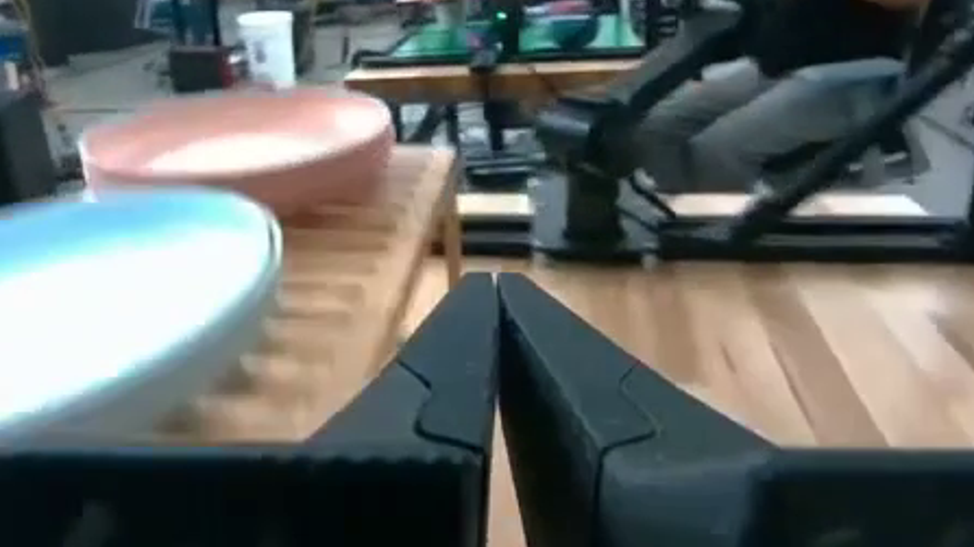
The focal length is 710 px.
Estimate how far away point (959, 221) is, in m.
0.67
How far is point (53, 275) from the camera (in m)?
0.32
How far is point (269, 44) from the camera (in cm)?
482.7
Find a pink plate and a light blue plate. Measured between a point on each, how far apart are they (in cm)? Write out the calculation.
Pink plate: at (279, 134), depth ≈ 50.3 cm
Light blue plate: at (51, 319), depth ≈ 29.8 cm
Offset across the image ≈ 10.6 cm
Depth offset = 50.3 - 29.8 = 20.5 cm
Distance = √(offset across the image² + depth offset²) = √(10.6² + 20.5²) = 23.1 cm
